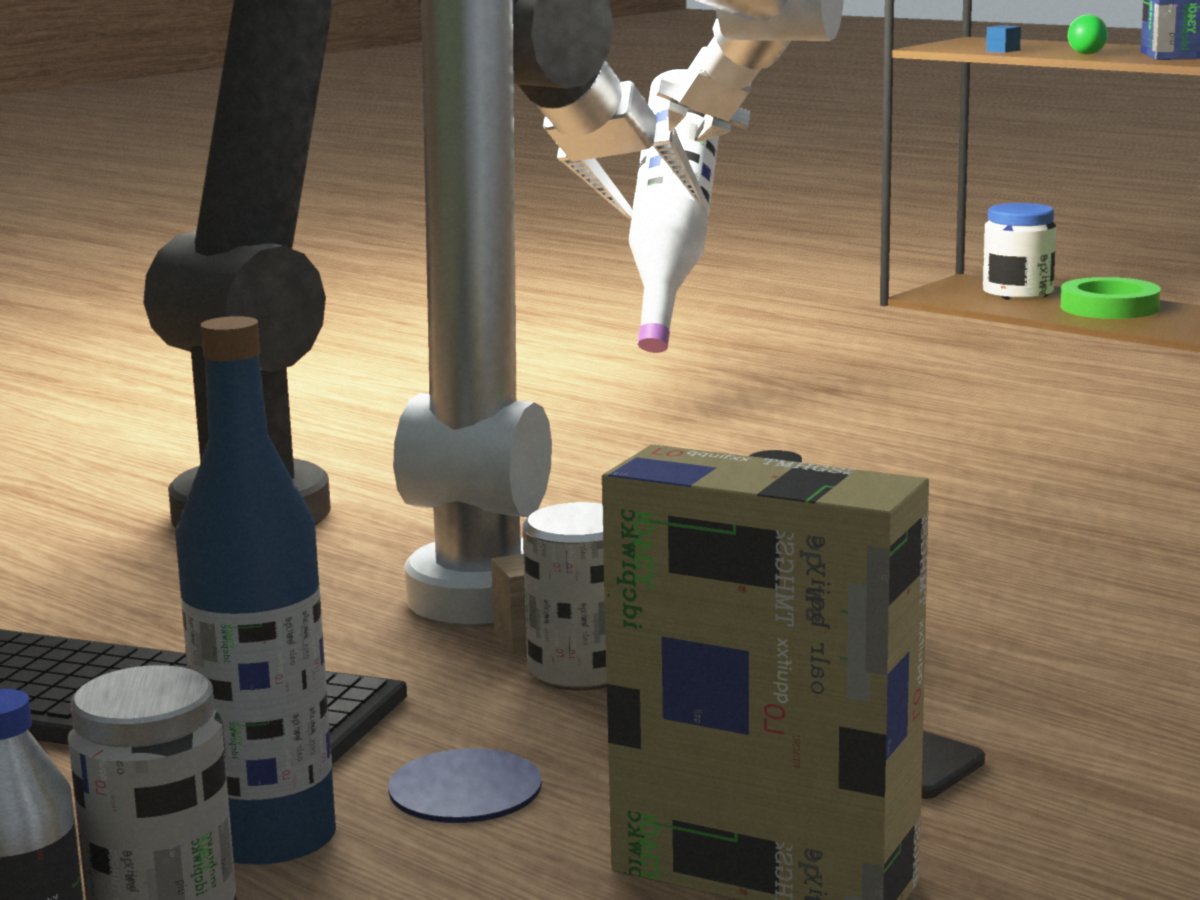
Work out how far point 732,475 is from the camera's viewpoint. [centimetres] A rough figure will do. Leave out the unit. 104
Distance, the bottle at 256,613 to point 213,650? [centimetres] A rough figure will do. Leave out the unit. 3
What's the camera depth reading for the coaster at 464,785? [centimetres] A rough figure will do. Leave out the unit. 121
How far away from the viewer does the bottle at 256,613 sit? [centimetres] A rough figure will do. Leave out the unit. 108
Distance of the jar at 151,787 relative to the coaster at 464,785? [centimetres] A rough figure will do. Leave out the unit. 28
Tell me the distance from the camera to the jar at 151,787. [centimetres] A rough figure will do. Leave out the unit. 97
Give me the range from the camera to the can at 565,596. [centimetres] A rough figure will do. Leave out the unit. 132
